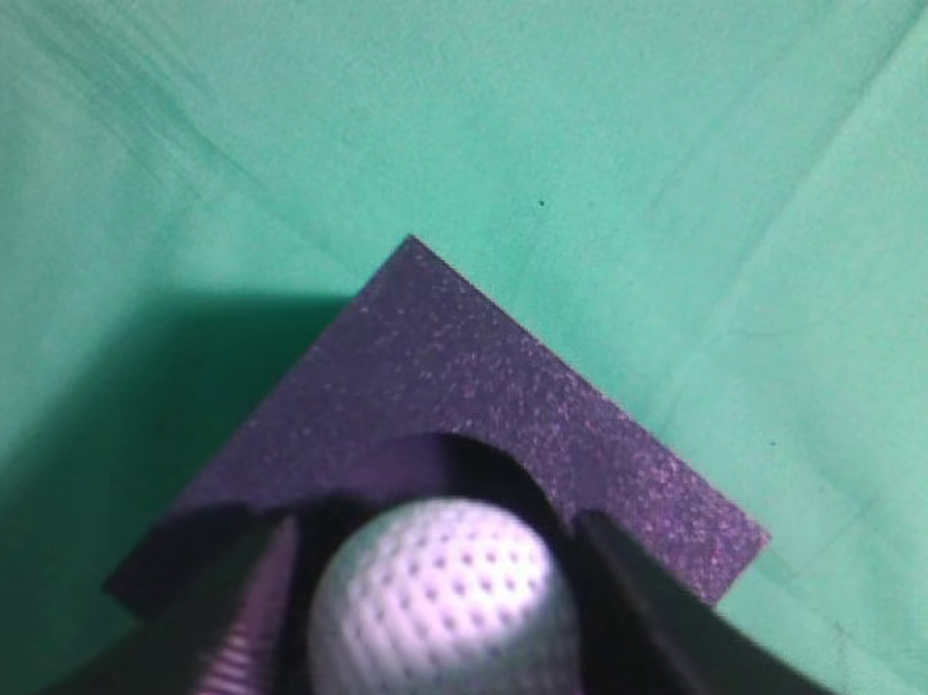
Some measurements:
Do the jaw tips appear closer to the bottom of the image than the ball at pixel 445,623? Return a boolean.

False

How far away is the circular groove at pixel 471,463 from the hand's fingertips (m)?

0.010 m

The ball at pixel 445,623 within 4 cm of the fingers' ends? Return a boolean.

True

